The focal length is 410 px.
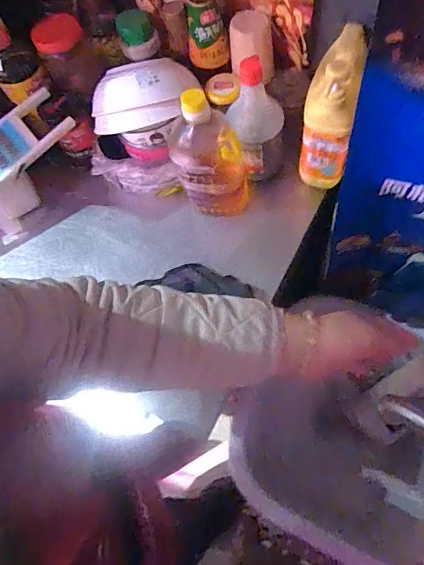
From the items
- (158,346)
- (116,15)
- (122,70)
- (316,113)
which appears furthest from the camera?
(116,15)

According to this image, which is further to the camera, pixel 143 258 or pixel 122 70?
pixel 143 258

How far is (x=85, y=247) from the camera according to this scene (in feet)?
2.264

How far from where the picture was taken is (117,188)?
27.08 inches

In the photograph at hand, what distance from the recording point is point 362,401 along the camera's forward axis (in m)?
0.808

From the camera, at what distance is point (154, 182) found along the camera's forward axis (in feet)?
2.166

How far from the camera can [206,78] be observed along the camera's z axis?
61.6cm

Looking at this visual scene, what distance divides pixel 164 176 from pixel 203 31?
0.223m

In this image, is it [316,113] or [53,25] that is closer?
[316,113]

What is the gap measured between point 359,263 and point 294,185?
0.548 feet

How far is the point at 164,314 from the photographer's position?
0.402 metres

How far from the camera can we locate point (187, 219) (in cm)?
67.0

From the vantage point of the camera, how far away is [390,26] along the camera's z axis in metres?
0.292

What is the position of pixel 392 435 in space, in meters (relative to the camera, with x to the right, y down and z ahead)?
(0.335, 0.268, 0.786)

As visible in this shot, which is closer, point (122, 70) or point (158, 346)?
point (158, 346)

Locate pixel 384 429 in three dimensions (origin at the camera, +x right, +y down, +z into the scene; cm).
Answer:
(32.5, 26.3, 80.1)

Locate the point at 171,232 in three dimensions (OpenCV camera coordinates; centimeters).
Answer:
(-6.2, -8.8, 67.8)

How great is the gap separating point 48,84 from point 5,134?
4.08 inches

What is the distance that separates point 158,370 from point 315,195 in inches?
15.68

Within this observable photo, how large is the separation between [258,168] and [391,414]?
0.520 meters

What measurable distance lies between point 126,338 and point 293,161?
16.15 inches

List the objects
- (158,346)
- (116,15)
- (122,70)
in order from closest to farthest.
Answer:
(158,346)
(122,70)
(116,15)

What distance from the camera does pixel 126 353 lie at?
0.401 meters
